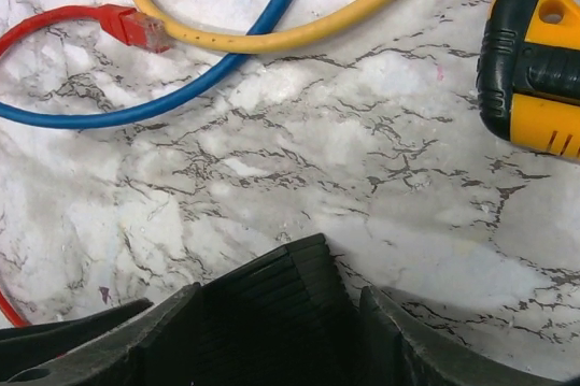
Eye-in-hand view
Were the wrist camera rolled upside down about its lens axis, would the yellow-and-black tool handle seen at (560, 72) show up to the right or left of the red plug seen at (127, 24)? left
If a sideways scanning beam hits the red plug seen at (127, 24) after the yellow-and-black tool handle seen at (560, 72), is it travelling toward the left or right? left
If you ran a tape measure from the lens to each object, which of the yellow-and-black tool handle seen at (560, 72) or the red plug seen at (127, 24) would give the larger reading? the red plug
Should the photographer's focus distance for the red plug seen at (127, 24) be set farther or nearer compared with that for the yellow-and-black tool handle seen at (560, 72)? farther
